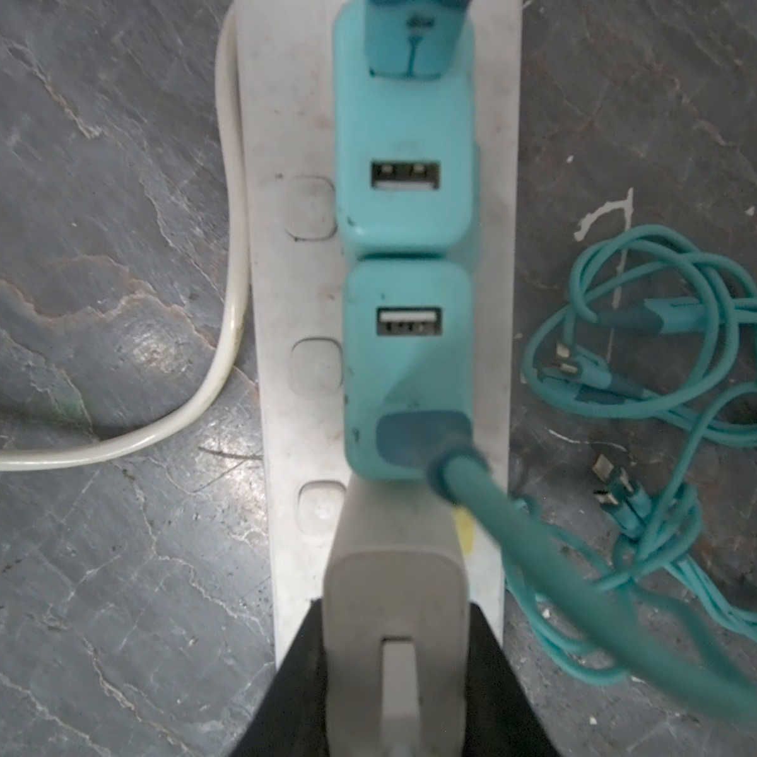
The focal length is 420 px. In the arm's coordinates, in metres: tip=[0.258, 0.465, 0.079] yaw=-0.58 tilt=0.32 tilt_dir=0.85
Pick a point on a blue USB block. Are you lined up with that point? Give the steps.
Blue USB block: pixel (402, 122)
Going straight down, the gripper lands at: (389, 486)
Offset right in the image ≈ 0.002 m
Offset up in the image ≈ 0.094 m
Image right, in the arm's axes = (cos(yaw), sin(yaw)) = (cos(-0.58), sin(-0.58)) = (0.836, -0.548)
Image up, in the arm's axes = (-sin(yaw), cos(yaw)) = (0.548, 0.836)
Move = offset right × image right + offset up × image up = 0.002 × (0.836, -0.548) + 0.094 × (0.548, 0.836) = (0.053, 0.077) m
Target = tip + move = (0.258, 0.465) + (0.053, 0.077) = (0.311, 0.542) m
Distance to move = √(0.053² + 0.077²) = 0.093 m
Lined up (within 0.02 m)? 0.093 ≥ 0.02, so no
